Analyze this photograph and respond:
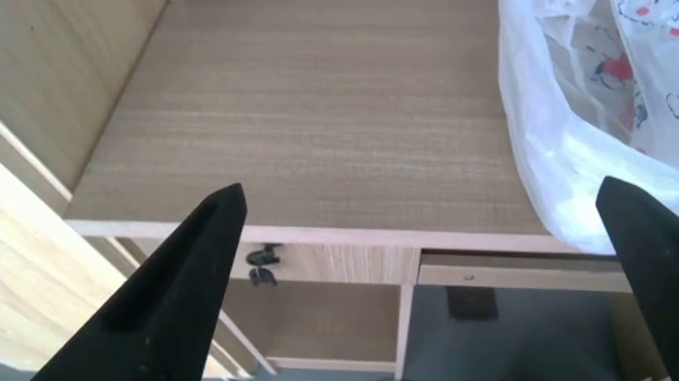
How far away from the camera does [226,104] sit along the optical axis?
1.582 ft

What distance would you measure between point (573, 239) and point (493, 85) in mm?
210

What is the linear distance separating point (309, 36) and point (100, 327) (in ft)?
1.651

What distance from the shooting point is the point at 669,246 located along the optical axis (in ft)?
0.301

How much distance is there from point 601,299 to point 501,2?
0.906 m

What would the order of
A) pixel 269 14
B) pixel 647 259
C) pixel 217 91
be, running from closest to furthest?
pixel 647 259 < pixel 217 91 < pixel 269 14

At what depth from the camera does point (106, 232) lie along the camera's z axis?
0.421 m

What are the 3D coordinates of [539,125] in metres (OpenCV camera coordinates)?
(0.146, -0.047, 0.325)

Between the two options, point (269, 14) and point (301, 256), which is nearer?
point (301, 256)

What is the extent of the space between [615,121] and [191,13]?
49.7 centimetres

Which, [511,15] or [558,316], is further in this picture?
[558,316]

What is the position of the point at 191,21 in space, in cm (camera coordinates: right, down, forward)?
(-17.6, -20.1, 56.9)

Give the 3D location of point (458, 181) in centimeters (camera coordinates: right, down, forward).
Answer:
(10.9, -0.8, 40.9)

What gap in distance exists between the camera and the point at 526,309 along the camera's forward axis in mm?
1035

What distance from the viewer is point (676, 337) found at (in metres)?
0.088

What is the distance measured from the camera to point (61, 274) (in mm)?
545

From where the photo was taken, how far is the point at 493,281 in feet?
1.627

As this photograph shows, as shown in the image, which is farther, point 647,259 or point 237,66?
point 237,66

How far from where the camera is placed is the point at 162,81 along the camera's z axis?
0.508 m

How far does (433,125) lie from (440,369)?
0.704 metres

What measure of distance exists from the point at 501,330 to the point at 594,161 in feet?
2.686

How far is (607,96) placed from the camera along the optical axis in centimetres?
45.3

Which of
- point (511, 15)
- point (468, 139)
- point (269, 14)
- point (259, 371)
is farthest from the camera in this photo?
point (259, 371)
